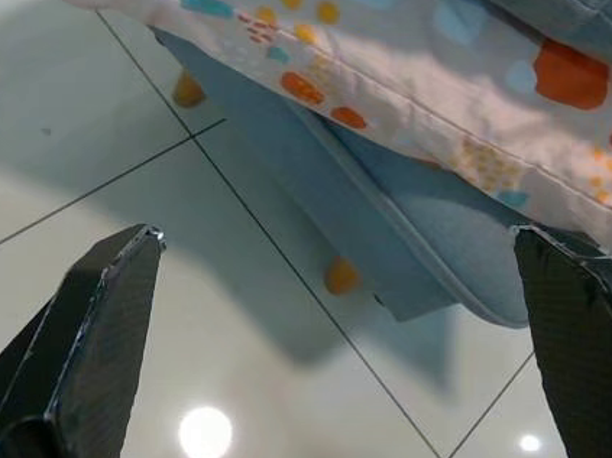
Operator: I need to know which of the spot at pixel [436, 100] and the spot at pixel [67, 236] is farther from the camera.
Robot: The spot at pixel [67, 236] is deeper.
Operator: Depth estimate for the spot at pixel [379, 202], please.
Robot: It's roughly 56.5 centimetres from the lens.
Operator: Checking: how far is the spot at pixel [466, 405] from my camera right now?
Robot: 90.3 centimetres from the camera.
